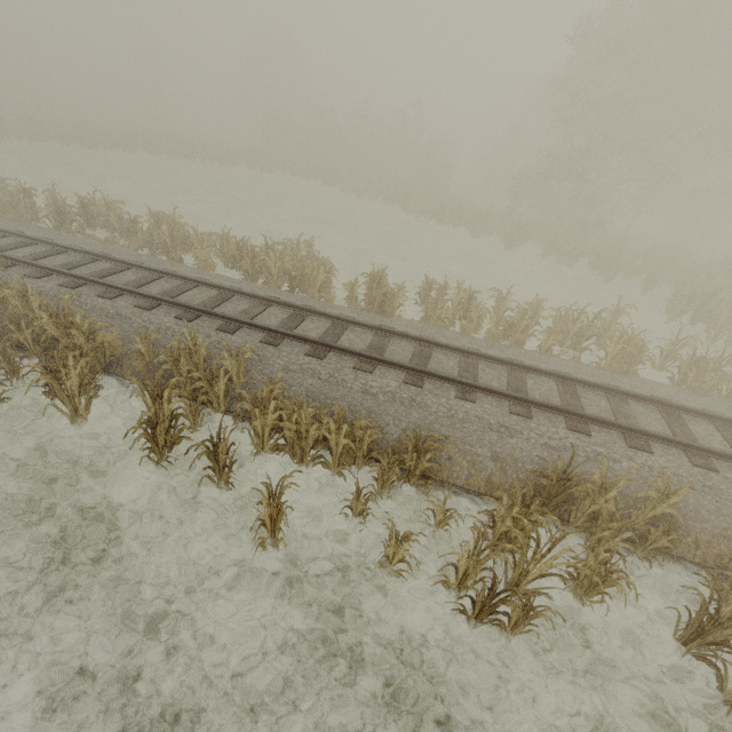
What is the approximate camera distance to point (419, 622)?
5.38 m

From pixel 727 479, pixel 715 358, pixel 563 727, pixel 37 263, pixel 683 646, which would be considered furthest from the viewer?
pixel 715 358

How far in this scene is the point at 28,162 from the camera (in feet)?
89.4

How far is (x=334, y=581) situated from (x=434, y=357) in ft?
19.0

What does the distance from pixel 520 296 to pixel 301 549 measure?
1550 centimetres

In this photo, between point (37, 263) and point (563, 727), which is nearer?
point (563, 727)

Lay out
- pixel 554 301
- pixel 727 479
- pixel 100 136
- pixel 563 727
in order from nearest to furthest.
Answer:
pixel 563 727, pixel 727 479, pixel 554 301, pixel 100 136

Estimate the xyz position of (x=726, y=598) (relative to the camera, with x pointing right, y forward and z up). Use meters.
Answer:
(5.81, 5.89, -3.75)

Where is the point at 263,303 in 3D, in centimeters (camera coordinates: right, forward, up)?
(-300, 1072, 183)

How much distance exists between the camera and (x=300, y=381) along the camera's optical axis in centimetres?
825

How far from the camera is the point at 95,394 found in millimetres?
7469

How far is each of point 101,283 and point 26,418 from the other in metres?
4.35

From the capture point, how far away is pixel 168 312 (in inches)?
381

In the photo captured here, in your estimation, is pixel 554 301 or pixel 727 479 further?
pixel 554 301

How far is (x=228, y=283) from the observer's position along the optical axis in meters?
11.8

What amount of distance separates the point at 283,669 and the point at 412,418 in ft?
15.1

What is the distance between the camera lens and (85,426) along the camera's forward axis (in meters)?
7.45

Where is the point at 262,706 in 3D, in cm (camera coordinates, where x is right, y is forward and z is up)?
(-125, 440, -409)

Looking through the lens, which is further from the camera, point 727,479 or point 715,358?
point 715,358

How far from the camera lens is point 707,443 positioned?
8.16 m
